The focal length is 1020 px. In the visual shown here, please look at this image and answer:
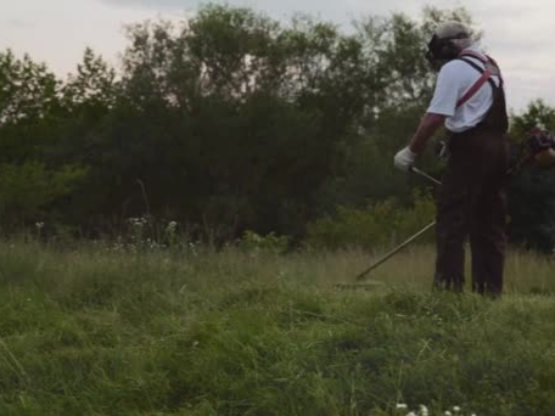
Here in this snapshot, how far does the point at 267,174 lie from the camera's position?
178ft

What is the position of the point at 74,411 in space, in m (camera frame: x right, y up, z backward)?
(-1.05, -1.06, -5.33)

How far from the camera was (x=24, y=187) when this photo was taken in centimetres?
4588

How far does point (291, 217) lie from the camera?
1946 inches

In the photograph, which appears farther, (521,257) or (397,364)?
(521,257)

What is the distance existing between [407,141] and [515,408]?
44.9 metres

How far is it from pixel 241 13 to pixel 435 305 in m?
51.7

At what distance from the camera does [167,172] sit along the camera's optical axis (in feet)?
173

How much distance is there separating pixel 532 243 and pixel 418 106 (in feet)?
64.8

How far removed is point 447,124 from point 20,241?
4.33 meters

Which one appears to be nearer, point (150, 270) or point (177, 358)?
point (177, 358)

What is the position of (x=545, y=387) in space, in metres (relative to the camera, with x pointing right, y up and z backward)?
(1.22, -0.82, -4.64)

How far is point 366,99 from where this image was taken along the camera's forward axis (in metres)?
58.9

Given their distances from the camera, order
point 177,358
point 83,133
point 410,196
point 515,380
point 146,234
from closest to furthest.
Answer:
point 515,380 → point 177,358 → point 146,234 → point 410,196 → point 83,133

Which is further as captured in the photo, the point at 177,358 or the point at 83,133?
the point at 83,133

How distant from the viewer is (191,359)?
5.56 m

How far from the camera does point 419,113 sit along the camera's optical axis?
5066 cm

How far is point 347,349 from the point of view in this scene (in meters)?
5.40

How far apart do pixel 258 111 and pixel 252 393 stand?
47437 mm

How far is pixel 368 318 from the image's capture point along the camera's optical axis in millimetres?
5944

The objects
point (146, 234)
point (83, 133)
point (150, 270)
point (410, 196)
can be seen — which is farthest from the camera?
point (83, 133)

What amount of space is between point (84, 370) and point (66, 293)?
192 cm

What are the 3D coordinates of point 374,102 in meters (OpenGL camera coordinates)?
(5.62, 6.12, -59.34)
